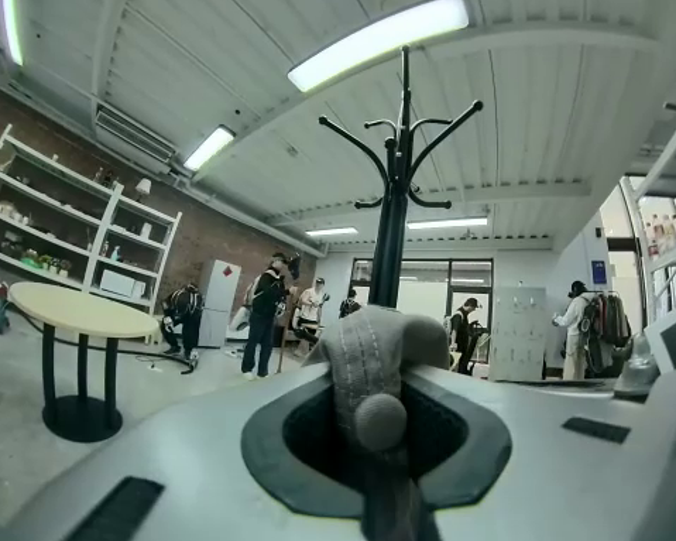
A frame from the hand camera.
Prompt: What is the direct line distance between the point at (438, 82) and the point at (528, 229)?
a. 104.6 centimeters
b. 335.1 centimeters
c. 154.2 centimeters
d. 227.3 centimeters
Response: d

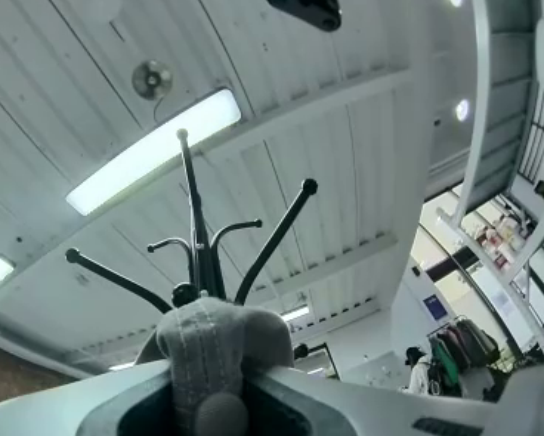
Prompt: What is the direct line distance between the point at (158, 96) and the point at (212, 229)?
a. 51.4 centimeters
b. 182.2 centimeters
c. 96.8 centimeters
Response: c

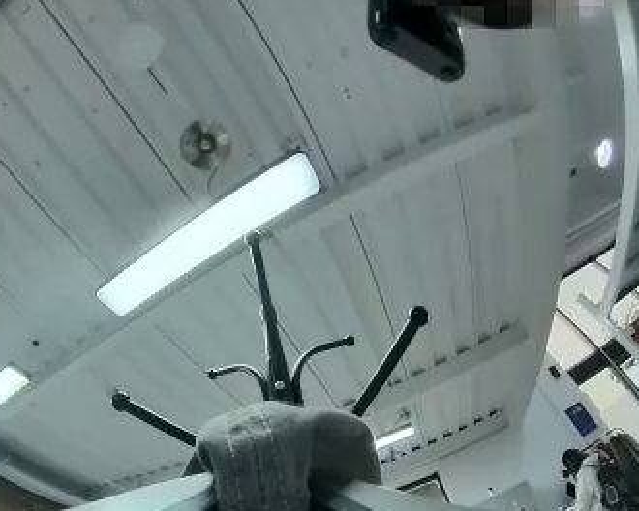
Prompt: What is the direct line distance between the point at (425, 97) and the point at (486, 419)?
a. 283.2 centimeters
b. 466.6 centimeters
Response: a

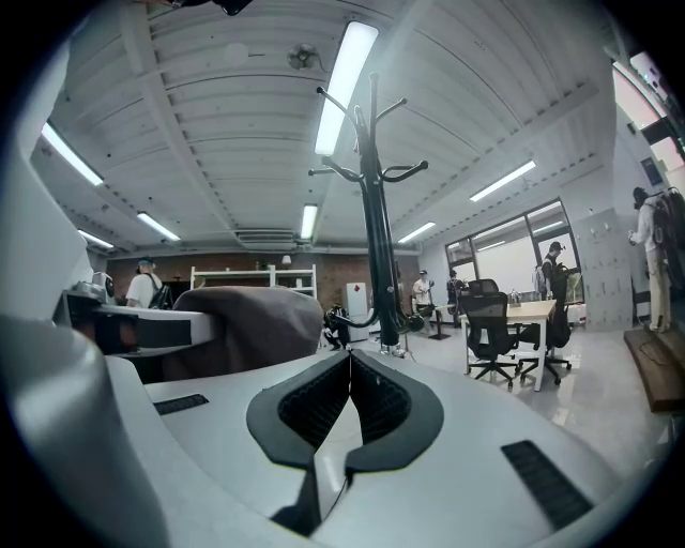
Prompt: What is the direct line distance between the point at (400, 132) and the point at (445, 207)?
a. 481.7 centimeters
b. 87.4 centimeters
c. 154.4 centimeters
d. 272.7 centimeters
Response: c

